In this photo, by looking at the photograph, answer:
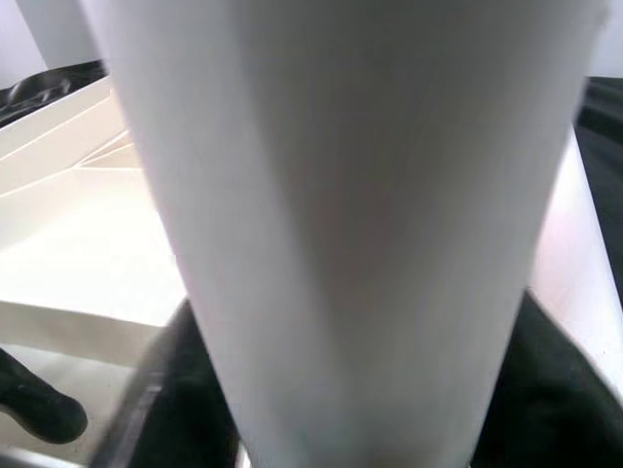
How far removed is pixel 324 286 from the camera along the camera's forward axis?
0.214ft

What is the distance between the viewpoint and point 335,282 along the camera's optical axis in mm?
65

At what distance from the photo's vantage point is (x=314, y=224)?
6.0cm

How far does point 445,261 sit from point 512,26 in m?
0.032

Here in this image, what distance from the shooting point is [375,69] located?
0.164ft

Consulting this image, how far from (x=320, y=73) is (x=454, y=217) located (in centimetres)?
2.8

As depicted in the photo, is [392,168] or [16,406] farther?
[16,406]

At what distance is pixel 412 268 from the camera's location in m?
0.063

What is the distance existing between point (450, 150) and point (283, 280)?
0.102 feet

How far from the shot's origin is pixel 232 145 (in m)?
0.056

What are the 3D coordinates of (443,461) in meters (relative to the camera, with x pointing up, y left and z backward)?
(-0.036, -0.021, -0.065)

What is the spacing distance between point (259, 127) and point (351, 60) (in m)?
0.014

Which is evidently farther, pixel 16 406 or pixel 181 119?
pixel 16 406

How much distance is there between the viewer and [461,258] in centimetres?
6.3

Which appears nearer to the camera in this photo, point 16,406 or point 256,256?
point 256,256

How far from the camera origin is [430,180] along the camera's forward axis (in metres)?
0.057

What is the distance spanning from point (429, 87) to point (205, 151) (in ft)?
0.101

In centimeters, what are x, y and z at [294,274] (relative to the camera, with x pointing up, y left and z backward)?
(-0.6, 0.3, -6.5)

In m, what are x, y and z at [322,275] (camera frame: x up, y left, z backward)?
(-0.006, -0.002, -0.064)

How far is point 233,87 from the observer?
0.172 feet

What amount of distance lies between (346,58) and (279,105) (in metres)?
0.010
